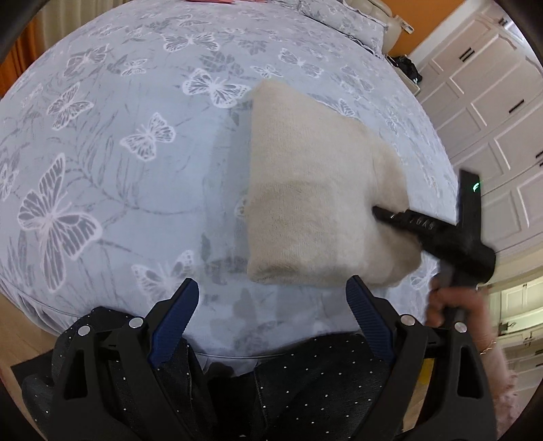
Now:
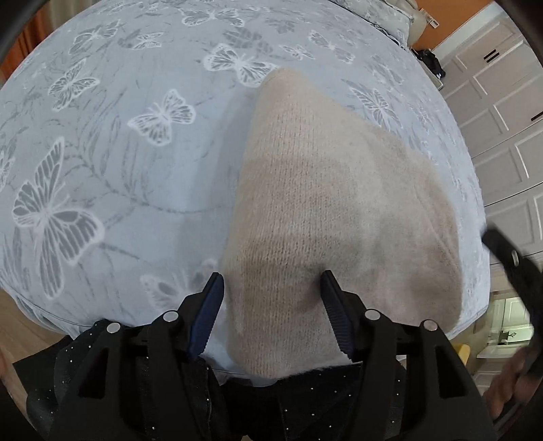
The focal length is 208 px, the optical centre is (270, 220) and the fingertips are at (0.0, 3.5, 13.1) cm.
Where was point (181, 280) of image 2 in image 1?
[165, 268]
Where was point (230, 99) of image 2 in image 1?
[204, 120]
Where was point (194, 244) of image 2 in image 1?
[176, 239]
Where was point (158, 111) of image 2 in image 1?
[144, 131]
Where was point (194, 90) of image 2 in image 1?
[174, 112]
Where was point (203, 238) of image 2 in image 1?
[183, 234]
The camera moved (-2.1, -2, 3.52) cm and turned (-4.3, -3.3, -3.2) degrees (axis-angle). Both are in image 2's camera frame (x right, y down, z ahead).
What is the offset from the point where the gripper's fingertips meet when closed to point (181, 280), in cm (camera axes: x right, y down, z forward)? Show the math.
Same point in image 1: (165, 268)
Lens distortion: noticeable, but triangulation still works here
With the camera's turn undone = (165, 268) rotated by (4.3, 3.3, 3.2) degrees = (179, 245)
Disparity in y = 245 - 280 = -35 px
Pixels from centre = 245 - 220 = 25 px
Depth = (focal length * move down - pixels from centre * move ahead) / disparity = (208 * (-2) - 25 * 3.52) / (-35) = (-416 - 88) / (-35) = -504 / (-35) = 14.4 cm
Right of the camera: about -6.9 cm
Down from the camera: about 4.6 cm
From the fingertips = (right, down, depth) - fingertips = (-6.9, 4.6, 14.4) - (0.0, 3.5, 13.1) = (-6.9, 1.1, 1.3) cm
Between the fingers? no
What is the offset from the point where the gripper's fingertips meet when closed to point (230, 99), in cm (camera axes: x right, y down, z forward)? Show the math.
Same point in image 1: (204, 120)
Lens distortion: too large to triangulate
Depth by eye: about 21.0 cm
Right of the camera: about -4.7 cm
Down from the camera: about -14.0 cm
From the fingertips = (right, down, depth) - fingertips = (-4.7, -14.0, 21.0) - (0.0, 3.5, 13.1) = (-4.7, -17.5, 7.9) cm
Between the fingers? no
